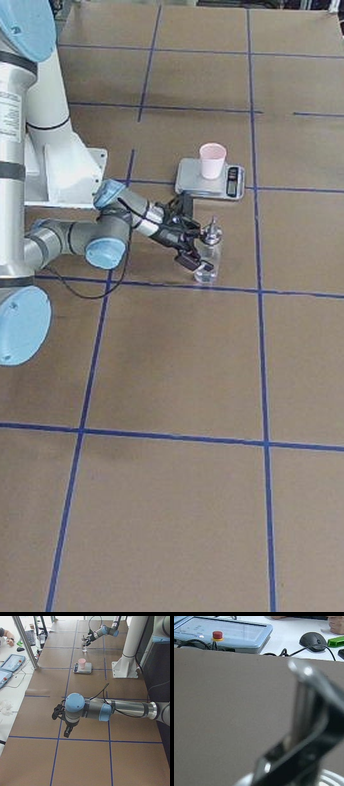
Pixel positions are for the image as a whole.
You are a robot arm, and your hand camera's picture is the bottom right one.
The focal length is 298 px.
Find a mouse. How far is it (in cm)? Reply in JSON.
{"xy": [314, 640], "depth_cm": 94.9}
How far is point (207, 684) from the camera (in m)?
0.497
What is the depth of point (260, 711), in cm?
44.3
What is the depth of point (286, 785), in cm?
8.5
